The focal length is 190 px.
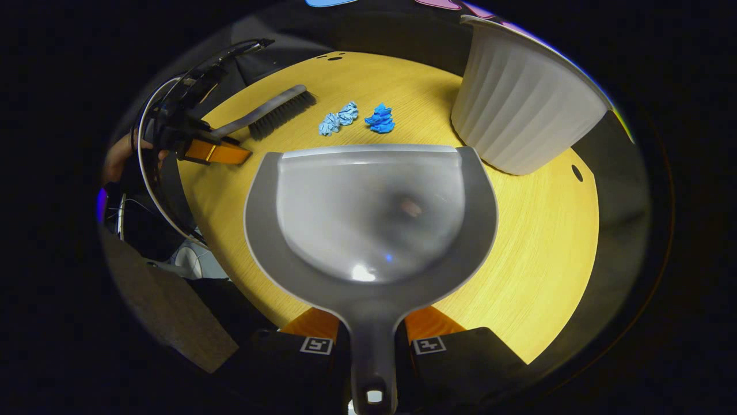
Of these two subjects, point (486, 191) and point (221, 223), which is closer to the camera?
point (486, 191)

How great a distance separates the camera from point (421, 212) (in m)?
0.16

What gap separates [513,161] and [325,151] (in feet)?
0.79

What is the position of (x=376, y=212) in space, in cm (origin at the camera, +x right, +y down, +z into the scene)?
(0.6, 0.0, 16.3)

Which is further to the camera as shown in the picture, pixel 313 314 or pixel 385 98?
pixel 385 98

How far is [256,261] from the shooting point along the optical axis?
0.361ft

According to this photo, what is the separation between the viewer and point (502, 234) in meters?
0.19

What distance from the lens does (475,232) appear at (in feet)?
0.44

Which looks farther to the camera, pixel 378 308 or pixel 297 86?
pixel 297 86

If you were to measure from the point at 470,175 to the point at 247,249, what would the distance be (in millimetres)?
274

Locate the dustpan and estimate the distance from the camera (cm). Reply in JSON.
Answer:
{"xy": [371, 219], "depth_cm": 16.2}

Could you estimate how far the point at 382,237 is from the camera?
158mm

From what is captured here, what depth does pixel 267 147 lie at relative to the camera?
0.25m

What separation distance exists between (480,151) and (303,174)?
0.783 ft

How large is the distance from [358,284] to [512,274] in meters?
0.20

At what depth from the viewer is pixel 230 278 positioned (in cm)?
18.0

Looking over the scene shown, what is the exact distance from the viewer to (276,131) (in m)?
0.27

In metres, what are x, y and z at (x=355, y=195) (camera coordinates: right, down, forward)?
(-0.013, -0.017, 0.167)
